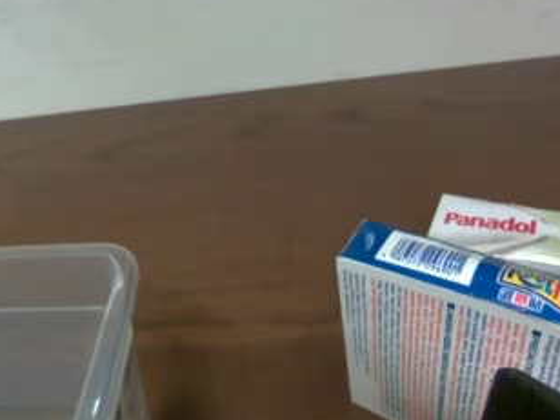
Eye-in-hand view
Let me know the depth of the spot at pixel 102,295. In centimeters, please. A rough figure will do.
25 centimeters
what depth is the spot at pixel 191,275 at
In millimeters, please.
377 millimeters
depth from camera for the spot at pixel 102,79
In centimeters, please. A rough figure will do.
58 centimeters
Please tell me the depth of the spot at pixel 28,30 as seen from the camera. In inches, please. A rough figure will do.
21 inches
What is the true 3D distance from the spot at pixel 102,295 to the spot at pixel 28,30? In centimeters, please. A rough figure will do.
39 centimeters
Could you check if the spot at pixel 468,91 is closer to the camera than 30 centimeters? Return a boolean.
false
